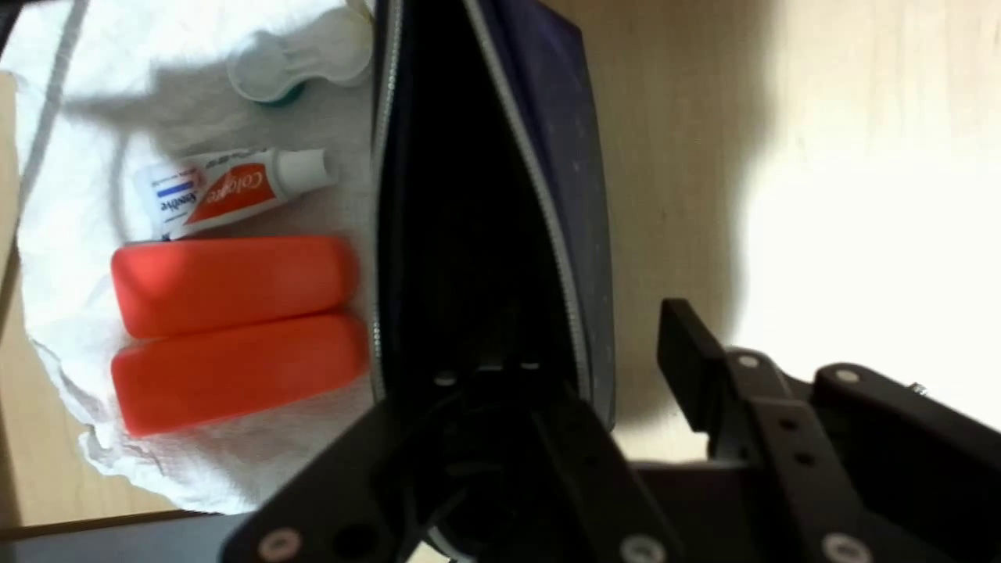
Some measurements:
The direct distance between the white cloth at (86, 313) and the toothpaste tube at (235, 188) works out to 9.8 centimetres.
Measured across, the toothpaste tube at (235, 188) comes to 3.2 centimetres.
